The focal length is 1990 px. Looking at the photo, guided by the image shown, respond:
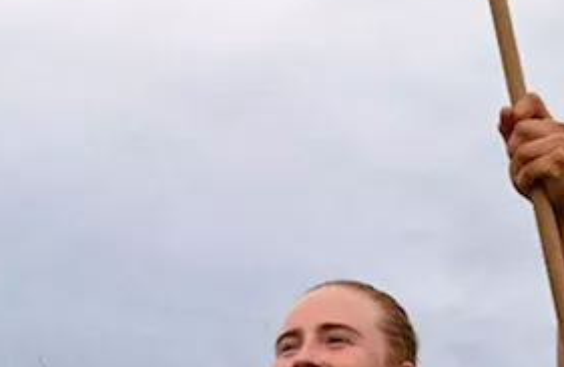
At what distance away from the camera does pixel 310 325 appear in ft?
16.4

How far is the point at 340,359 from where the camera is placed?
4.91m

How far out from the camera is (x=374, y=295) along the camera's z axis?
5.17 m

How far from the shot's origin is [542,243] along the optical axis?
3.92 metres

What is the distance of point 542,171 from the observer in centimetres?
394

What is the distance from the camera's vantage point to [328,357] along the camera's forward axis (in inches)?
193

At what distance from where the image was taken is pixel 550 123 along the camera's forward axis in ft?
13.2

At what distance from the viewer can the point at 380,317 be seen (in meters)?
5.09

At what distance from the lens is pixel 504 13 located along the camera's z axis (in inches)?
162
